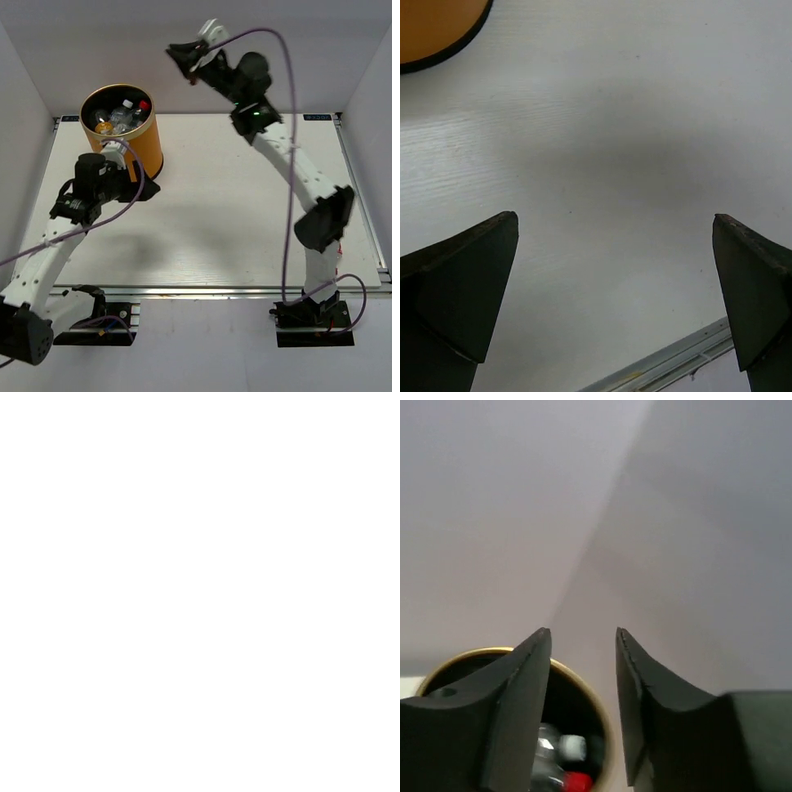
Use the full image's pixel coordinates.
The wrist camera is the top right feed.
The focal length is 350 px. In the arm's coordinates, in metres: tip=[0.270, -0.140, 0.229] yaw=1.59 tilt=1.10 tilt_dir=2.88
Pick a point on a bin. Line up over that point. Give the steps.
Bin: at (411, 10)
Where the gripper would land: (515, 227)
Error right in the image ~ -0.095 m
Error up in the image ~ 0.149 m
Image right, in the arm's axes = (cos(yaw), sin(yaw)) = (cos(1.59), sin(1.59)) = (-0.019, 1.000)
Image up, in the arm's axes = (-sin(yaw), cos(yaw)) = (-1.000, -0.019)
Move = error right * image right + error up * image up = -0.095 * (-0.019, 1.000) + 0.149 * (-1.000, -0.019) = (-0.147, -0.098) m
Target = tip + move = (0.270, -0.140) + (-0.147, -0.098) = (0.123, -0.238) m
Length of the move = sqrt((-0.147)**2 + (-0.098)**2) = 0.177 m
Lined up before the move (within 0.02 m)? 0.177 >= 0.02, so no
